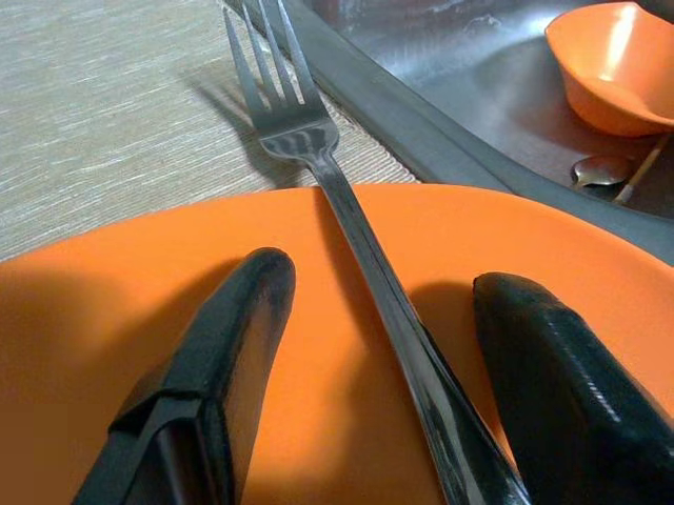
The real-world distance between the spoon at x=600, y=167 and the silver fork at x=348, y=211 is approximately 34.9 centimetres.
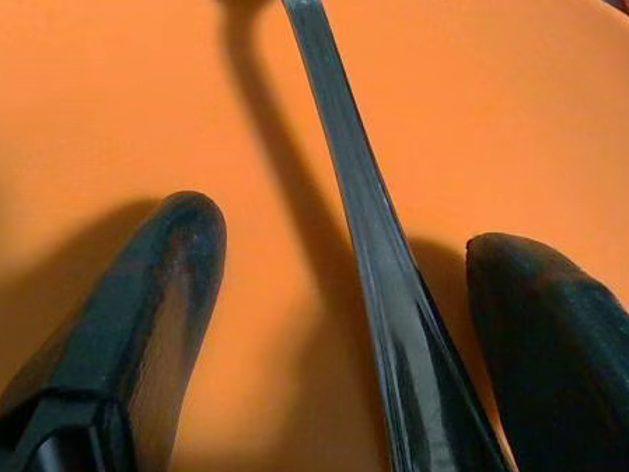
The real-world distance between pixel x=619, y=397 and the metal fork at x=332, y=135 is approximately 7.0 centimetres.
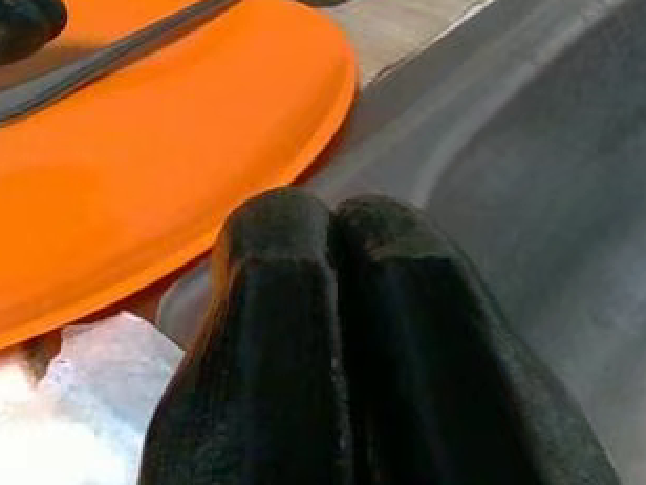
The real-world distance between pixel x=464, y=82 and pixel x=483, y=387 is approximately 22.3 centimetres.
